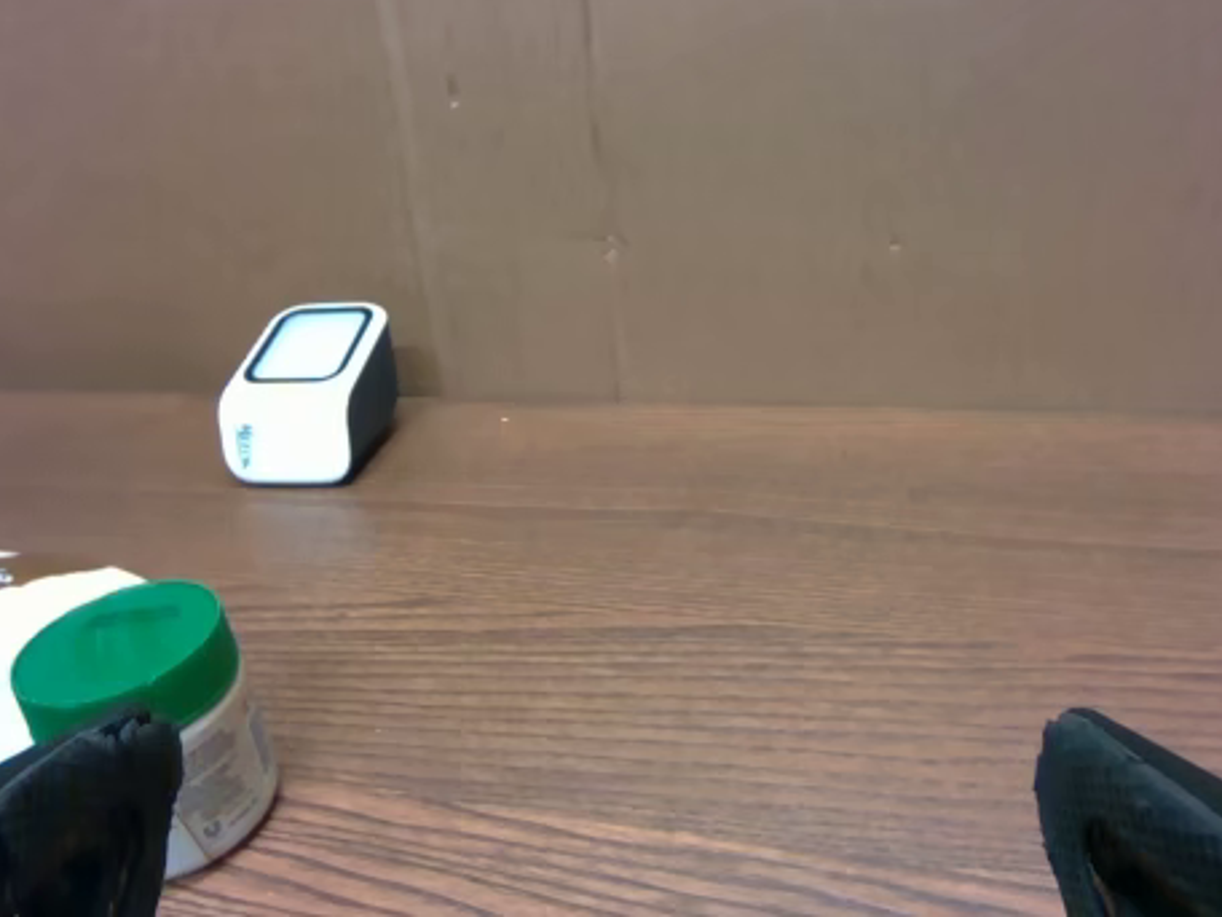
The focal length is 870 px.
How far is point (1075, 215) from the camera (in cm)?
53.1
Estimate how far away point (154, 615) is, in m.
0.30
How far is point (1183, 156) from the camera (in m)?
0.50
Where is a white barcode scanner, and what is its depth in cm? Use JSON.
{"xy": [306, 398], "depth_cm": 54.9}
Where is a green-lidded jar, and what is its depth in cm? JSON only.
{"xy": [140, 650], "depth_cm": 28.6}
